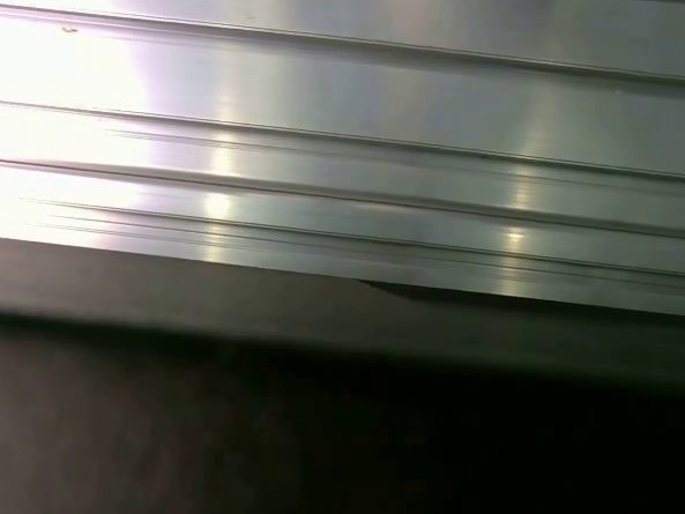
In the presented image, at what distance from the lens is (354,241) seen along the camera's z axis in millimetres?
209

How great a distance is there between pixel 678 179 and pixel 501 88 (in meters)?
0.087

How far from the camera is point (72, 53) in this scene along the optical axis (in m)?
0.187

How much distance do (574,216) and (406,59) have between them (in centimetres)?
10.0

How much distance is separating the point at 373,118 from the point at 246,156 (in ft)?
0.185

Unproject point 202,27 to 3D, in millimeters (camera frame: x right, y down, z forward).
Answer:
(-57, -94, 186)

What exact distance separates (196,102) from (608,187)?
178 millimetres

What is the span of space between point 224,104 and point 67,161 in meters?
0.075

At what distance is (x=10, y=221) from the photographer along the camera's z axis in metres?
0.203

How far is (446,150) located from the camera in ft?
0.642

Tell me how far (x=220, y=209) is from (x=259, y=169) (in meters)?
0.027

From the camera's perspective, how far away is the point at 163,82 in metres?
0.189

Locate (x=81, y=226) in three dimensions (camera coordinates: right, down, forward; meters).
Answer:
(-0.119, -0.014, 0.204)

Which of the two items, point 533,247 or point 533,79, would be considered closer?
point 533,79

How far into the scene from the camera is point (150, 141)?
0.196 m

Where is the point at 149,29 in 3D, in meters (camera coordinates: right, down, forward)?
(-0.079, -0.094, 0.187)

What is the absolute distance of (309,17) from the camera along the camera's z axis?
0.609 feet

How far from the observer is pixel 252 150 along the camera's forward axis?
0.197 m

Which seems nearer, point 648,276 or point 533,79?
point 533,79

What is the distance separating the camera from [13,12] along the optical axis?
186mm
